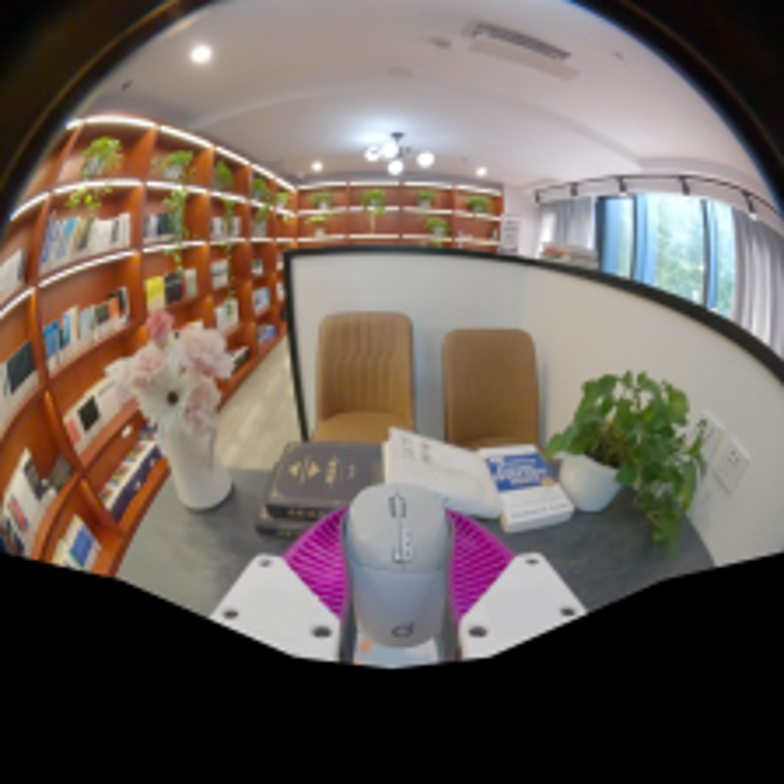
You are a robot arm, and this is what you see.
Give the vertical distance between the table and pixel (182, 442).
15 centimetres.
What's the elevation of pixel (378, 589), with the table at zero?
30 centimetres.
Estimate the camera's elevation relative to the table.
43 centimetres.
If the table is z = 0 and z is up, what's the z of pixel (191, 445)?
14 centimetres.
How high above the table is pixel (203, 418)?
21 centimetres.
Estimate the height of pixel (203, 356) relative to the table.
30 centimetres.
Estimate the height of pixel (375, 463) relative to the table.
6 centimetres.
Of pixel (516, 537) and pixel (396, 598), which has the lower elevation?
Pixel (516, 537).
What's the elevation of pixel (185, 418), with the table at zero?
22 centimetres.
